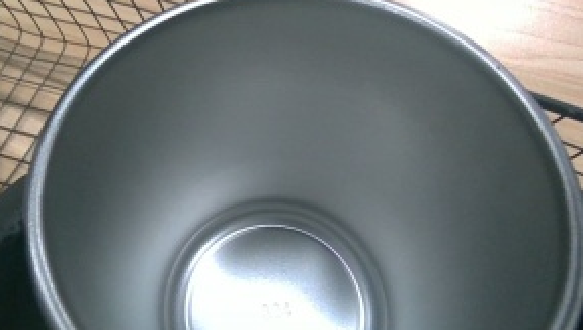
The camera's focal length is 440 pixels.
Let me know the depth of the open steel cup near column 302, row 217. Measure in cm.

I'd estimate 11.7 cm.

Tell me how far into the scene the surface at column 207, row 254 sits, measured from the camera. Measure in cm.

Its depth is about 11.4 cm.

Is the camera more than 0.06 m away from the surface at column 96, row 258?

Yes

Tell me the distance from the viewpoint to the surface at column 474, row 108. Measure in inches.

Estimated at 3.3 in.

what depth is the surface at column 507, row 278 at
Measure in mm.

About 78 mm from the camera.

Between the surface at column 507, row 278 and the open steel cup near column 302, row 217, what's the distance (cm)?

That's roughly 5.1 cm.

